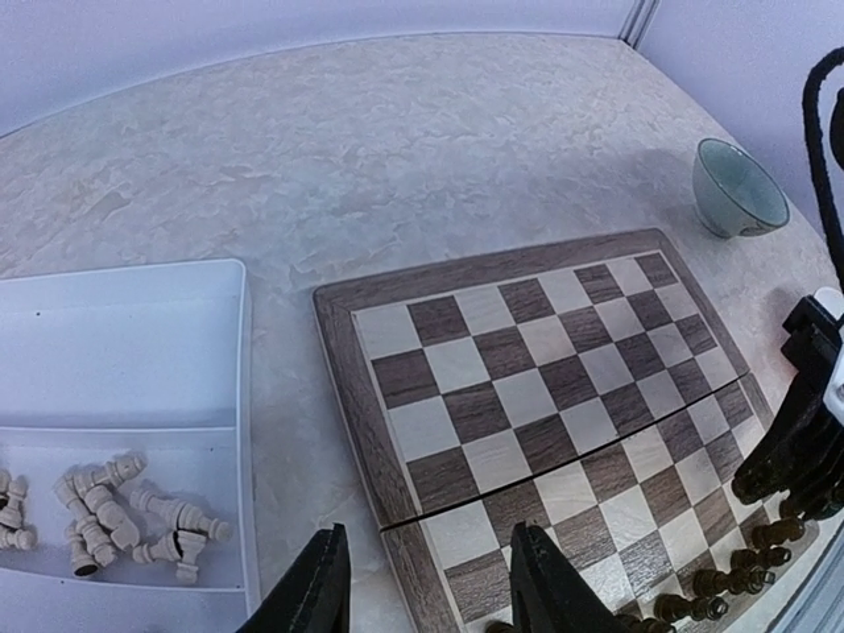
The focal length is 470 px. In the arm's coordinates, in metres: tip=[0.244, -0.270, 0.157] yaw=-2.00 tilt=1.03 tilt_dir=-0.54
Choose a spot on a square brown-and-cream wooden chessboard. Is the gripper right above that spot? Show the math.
Square brown-and-cream wooden chessboard: at (563, 388)
Spot straight below the gripper: (377, 568)
Error right in the picture ≈ 0.105 m
Error up in the picture ≈ 0.098 m
Picture right, in the arm's axes = (cos(yaw), sin(yaw)) = (cos(-2.00), sin(-2.00)) = (-0.416, -0.909)
Picture up, in the arm's axes = (-sin(yaw), cos(yaw)) = (0.909, -0.416)
Move = error right * picture right + error up * picture up = 0.105 * (-0.416, -0.909) + 0.098 * (0.909, -0.416) = (0.045, -0.136) m
New position = tip + move = (0.244, -0.270) + (0.045, -0.136) = (0.289, -0.406) m
Distance to move = sqrt(0.045^2 + (-0.136)^2) = 0.143 m
Lined up (within 0.02 m)? 0.143 >= 0.02, so no
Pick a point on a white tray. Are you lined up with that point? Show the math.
White tray: at (124, 359)
Spot straight below the gripper: (377, 568)
Error right in the picture ≈ -0.165 m
Error up in the picture ≈ 0.108 m
Picture right, in the arm's axes = (cos(yaw), sin(yaw)) = (cos(-2.00), sin(-2.00)) = (-0.416, -0.909)
Picture up, in the arm's axes = (-sin(yaw), cos(yaw)) = (0.909, -0.416)
Move = error right * picture right + error up * picture up = -0.165 * (-0.416, -0.909) + 0.108 * (0.909, -0.416) = (0.167, 0.105) m
New position = tip + move = (0.244, -0.270) + (0.167, 0.105) = (0.411, -0.165) m
Distance to move = sqrt(0.167^2 + 0.105^2) = 0.197 m
Lined up (within 0.02 m)? 0.197 >= 0.02, so no
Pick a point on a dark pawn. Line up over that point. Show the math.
Dark pawn: at (673, 607)
Spot straight below the gripper: (377, 568)
Error right in the picture ≈ 0.152 m
Error up in the picture ≈ -0.038 m
Picture right, in the arm's axes = (cos(yaw), sin(yaw)) = (cos(-2.00), sin(-2.00)) = (-0.416, -0.909)
Picture up, in the arm's axes = (-sin(yaw), cos(yaw)) = (0.909, -0.416)
Move = error right * picture right + error up * picture up = 0.152 * (-0.416, -0.909) + (-0.038) * (0.909, -0.416) = (-0.098, -0.122) m
New position = tip + move = (0.244, -0.270) + (-0.098, -0.122) = (0.146, -0.392) m
Distance to move = sqrt((-0.098)^2 + (-0.122)^2) = 0.156 m
Lined up to begin with (within 0.02 m)? 0.156 >= 0.02, so no
